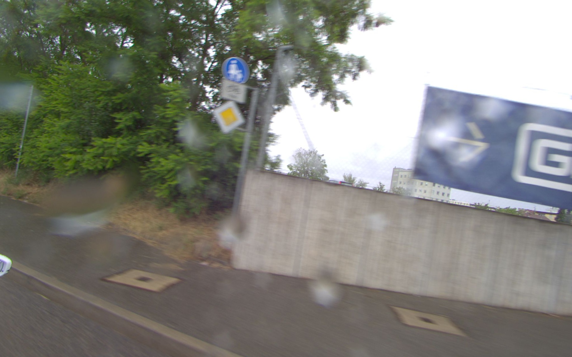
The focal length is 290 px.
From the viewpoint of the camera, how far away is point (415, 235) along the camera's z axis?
4.55m

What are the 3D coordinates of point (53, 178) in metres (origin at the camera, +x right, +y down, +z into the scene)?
(-7.49, -0.25, 9.40)

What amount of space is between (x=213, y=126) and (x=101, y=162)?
297 cm

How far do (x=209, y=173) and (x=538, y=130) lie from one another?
598 centimetres

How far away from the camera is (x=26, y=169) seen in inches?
402

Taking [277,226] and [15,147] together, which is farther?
[15,147]

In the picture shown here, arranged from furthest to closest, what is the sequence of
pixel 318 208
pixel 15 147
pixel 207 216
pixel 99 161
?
pixel 15 147, pixel 99 161, pixel 207 216, pixel 318 208

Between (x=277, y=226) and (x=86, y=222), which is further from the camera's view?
(x=86, y=222)

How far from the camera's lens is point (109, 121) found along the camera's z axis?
7988mm

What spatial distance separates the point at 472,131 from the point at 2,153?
15576mm

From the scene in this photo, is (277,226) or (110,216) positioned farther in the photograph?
(110,216)

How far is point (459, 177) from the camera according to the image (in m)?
4.64

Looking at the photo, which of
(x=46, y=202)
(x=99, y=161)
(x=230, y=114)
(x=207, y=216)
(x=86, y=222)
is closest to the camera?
(x=230, y=114)

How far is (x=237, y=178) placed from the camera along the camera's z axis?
19.7ft

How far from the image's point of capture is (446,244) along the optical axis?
453 centimetres

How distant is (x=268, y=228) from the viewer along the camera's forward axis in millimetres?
4511

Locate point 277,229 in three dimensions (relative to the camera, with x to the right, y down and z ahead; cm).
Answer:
(-15, 64, 454)

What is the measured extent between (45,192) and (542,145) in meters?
12.3

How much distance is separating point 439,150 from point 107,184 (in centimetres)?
809

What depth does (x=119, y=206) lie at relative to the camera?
24.6 feet

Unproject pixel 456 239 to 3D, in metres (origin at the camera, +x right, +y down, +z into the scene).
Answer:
(2.63, 0.79, 4.56)

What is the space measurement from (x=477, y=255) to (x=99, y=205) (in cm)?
852

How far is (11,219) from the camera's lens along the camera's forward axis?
6075 mm
